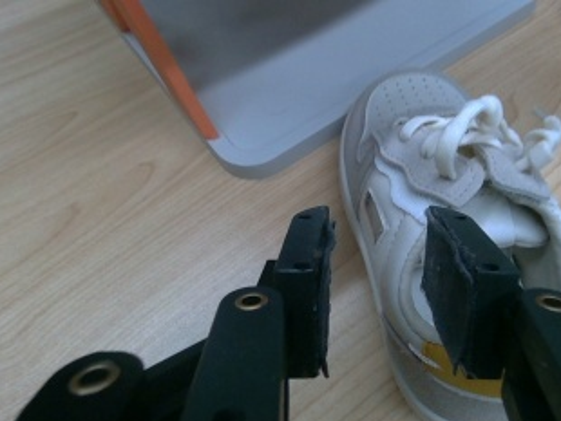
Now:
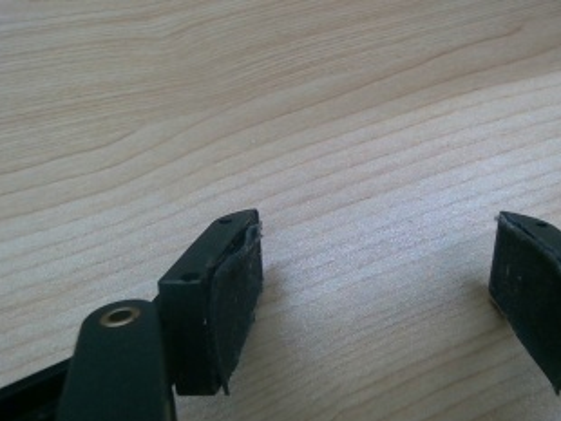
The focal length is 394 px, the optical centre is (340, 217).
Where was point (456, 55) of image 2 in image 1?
hidden
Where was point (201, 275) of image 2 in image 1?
on the gripper
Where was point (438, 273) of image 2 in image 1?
out of view
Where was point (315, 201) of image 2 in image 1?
out of view
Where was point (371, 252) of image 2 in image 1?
out of view
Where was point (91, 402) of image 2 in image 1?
on the gripper
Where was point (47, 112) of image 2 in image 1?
out of view
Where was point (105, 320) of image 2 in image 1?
on the gripper
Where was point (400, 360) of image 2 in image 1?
out of view
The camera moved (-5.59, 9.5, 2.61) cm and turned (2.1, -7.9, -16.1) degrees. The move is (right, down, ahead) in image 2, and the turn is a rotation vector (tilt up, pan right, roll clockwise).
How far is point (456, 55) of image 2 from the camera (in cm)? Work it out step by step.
Same point in image 1: hidden, so can't triangulate
Estimated depth: about 15.5 cm
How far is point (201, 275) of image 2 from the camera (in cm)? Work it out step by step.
Same point in image 1: it moves with the camera, so can't triangulate
Estimated depth: about 6.5 cm
